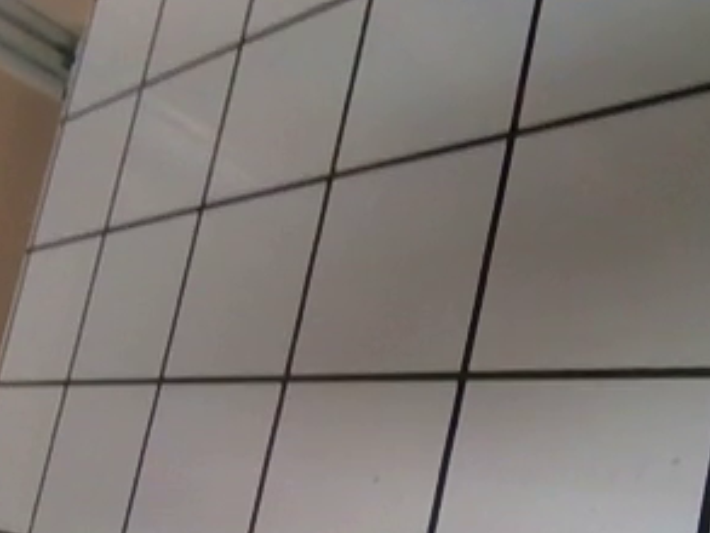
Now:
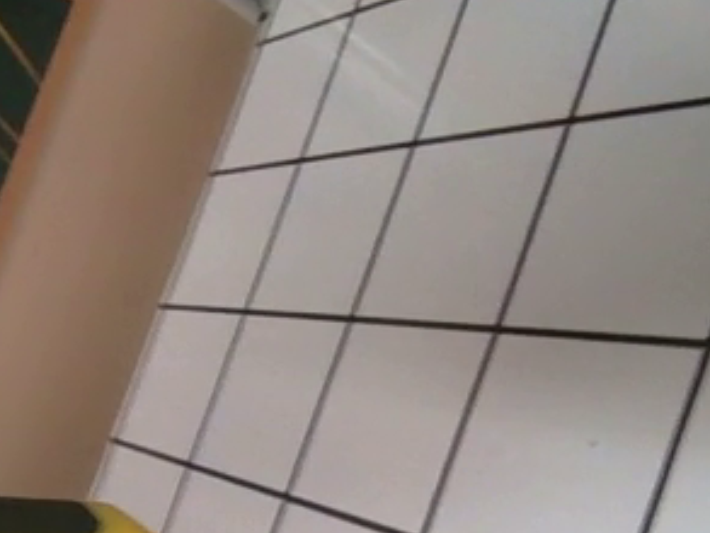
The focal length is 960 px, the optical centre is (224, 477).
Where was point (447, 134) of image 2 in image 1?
[229, 197]
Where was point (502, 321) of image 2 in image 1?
[290, 370]
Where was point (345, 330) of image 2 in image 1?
[156, 392]
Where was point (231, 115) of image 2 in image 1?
[41, 192]
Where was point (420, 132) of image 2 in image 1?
[206, 197]
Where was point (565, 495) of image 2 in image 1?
[356, 532]
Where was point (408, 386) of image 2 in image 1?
[214, 441]
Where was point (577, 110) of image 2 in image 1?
[336, 166]
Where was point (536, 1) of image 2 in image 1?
[294, 67]
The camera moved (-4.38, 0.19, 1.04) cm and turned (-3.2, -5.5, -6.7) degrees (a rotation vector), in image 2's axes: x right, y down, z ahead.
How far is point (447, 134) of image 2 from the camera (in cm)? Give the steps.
Match in image 1: (229, 197)
Lens distortion: small
With the camera's turn undone = (229, 197) rotated by (3.2, 5.5, 6.7) degrees = (359, 144)
Disparity in x = 359 - 447 = -88 px
Pixels from centre = 359 - 224 = 135 px
Depth = (focal length × move right - pixels from centre × move ahead) / disparity = (960 × (-4.38) - 135 × 1.04) / (-88) = (-4204.8 - 140.4) / (-88) = -4345.2 / (-88) = 49.4 cm
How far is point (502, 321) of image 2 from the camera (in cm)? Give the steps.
Match in image 1: (290, 370)
Lens distortion: small
With the camera's turn undone = (290, 370) rotated by (3.2, 5.5, 6.7) degrees = (400, 328)
Disparity in x = 400 - 502 = -102 px
Pixels from centre = 400 - 224 = 176 px
Depth = (focal length × move right - pixels from centre × move ahead) / disparity = (960 × (-4.38) - 176 × 1.04) / (-102) = (-4204.8 - 183.04) / (-102) = -4387.84 / (-102) = 43.0 cm
